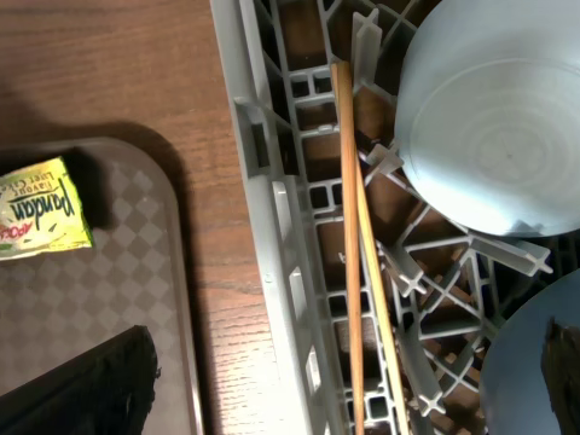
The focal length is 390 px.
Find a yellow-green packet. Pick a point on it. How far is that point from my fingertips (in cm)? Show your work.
Where the fingertips would meet: pixel (339, 359), depth ≈ 9.5 cm
Yellow-green packet: pixel (32, 224), depth ≈ 24.5 cm
Forward = object depth − fingertip depth = 24.5 − 9.5 = 15.0 cm
Right of the fingertips ≈ -19.4 cm
Down from the fingertips ≈ -3.0 cm
Straight-line distance = √(forward² + right² + down²) = √(15.0² + (-19.4)² + (-3.0)²) = 24.7 cm
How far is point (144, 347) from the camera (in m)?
0.092
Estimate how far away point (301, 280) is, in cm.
18.8
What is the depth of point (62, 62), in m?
0.251
